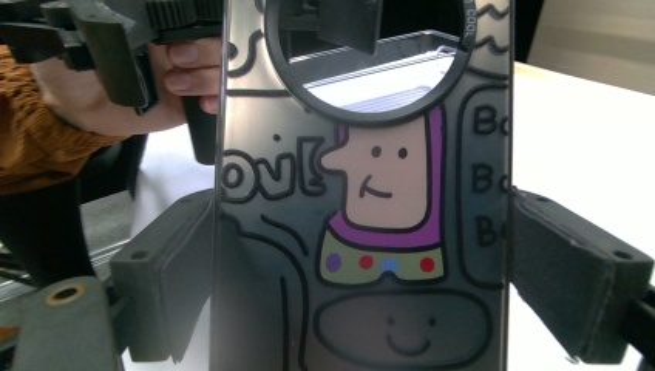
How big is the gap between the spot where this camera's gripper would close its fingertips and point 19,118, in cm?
21.8

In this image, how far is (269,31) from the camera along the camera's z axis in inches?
2.96

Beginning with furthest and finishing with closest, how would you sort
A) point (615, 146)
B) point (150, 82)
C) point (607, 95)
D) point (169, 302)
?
point (607, 95)
point (615, 146)
point (150, 82)
point (169, 302)

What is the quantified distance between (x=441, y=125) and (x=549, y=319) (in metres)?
0.05

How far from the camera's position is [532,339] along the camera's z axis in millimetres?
170

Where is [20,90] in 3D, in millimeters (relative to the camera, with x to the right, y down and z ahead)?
(-180, -56, 197)

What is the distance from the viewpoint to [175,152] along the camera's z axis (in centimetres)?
39.5

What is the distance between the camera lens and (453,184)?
0.07m

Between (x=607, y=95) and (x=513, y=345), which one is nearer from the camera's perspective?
(x=513, y=345)

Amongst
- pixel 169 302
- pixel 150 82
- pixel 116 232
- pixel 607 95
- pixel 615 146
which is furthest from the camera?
pixel 116 232

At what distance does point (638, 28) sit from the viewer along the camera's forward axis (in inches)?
45.74

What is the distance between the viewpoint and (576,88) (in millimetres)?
416

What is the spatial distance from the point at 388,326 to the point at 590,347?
39 mm

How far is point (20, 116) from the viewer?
0.20m

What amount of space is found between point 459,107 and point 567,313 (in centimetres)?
4.9

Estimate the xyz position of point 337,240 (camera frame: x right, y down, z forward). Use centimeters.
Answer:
(0.2, 1.2, 7.4)

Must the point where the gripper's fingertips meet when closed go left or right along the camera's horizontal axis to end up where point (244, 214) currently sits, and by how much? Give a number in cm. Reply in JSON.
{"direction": "left", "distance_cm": 2.7}

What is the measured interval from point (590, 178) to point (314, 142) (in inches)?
11.39

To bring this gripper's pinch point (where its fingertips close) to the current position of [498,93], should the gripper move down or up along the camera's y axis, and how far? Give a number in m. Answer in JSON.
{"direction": "up", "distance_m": 0.027}

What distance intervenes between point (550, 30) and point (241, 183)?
1.77 metres

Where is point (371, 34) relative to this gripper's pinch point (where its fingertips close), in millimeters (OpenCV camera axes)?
(11, -73, 35)

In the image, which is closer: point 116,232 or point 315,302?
point 315,302

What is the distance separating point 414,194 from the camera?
0.07 m

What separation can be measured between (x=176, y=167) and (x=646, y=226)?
0.40 metres

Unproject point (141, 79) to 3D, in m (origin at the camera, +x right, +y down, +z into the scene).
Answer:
(-0.051, -0.029, 0.092)

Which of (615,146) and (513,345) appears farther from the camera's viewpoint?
(615,146)

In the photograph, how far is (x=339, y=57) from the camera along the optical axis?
15.40 inches
